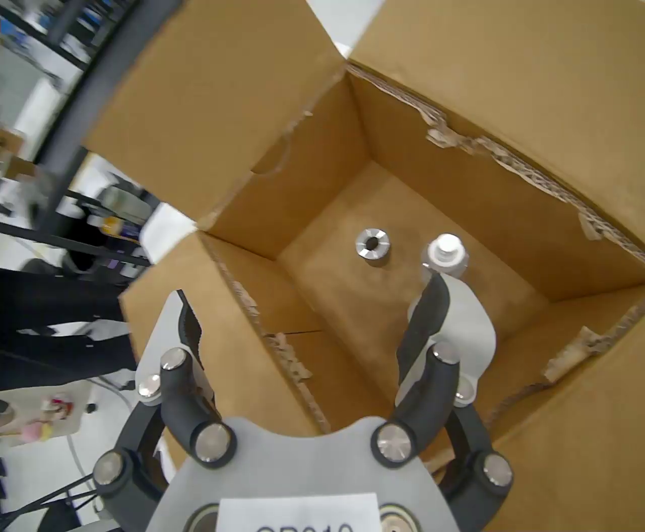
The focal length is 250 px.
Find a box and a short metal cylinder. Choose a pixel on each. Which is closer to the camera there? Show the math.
Box: at (475, 122), depth ≈ 16.6 cm
Short metal cylinder: at (373, 243), depth ≈ 30.4 cm
Compare the depths: 16.6 < 30.4
Closer to the camera: box
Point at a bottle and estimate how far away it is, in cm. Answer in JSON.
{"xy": [446, 255], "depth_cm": 19.3}
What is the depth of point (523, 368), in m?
0.175
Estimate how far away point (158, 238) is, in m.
0.526
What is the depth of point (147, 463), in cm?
6.7
